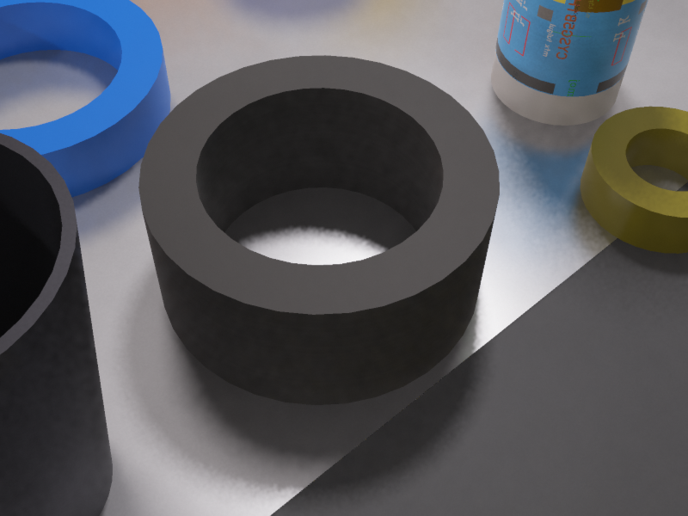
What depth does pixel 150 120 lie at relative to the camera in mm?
348

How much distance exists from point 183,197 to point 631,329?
153mm

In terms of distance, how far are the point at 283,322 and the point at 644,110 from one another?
0.176 m

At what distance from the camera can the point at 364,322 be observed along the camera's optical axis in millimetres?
253

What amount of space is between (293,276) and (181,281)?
33 mm

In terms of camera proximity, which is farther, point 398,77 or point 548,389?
point 398,77

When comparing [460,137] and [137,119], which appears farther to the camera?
[137,119]

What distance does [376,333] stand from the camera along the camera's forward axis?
0.259 metres

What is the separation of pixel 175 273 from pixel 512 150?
0.155 metres

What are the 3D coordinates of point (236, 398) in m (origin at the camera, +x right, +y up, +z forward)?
(-0.033, -0.044, 0.286)

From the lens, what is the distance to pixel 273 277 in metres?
0.255

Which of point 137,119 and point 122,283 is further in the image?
point 137,119

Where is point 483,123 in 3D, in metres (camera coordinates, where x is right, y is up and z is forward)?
(0.056, 0.054, 0.367)

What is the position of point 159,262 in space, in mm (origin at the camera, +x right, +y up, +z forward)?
(-55, -1, 273)

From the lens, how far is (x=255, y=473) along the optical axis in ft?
0.885

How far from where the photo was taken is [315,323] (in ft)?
0.823

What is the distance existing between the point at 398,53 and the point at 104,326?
0.176 meters

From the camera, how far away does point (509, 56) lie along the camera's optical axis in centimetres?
35.8

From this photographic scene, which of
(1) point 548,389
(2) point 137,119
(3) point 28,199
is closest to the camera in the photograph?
(3) point 28,199

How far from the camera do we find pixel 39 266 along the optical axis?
9.06 inches

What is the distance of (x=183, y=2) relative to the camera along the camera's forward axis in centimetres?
41.6

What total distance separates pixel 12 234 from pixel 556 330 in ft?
0.570

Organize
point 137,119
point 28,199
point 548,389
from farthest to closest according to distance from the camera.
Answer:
1. point 137,119
2. point 548,389
3. point 28,199
